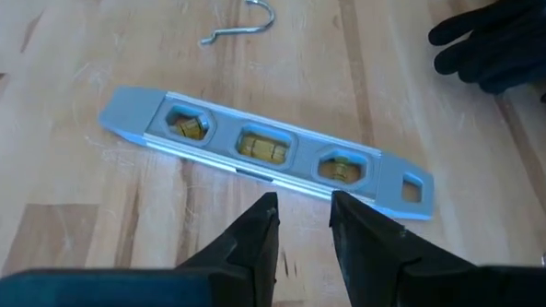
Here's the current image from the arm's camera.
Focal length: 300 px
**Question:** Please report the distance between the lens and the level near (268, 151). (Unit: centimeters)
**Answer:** I'd say 19.9 centimeters.

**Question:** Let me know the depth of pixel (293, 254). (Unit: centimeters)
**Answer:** Roughly 17.9 centimeters from the viewpoint.

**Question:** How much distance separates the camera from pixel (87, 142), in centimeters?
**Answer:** Maybe 20.6 centimeters.

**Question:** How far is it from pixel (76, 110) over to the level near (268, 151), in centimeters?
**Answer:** approx 14.4 centimeters

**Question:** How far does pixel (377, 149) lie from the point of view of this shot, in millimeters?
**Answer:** Depth: 198 millimeters.

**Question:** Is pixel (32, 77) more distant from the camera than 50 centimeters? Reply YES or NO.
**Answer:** NO

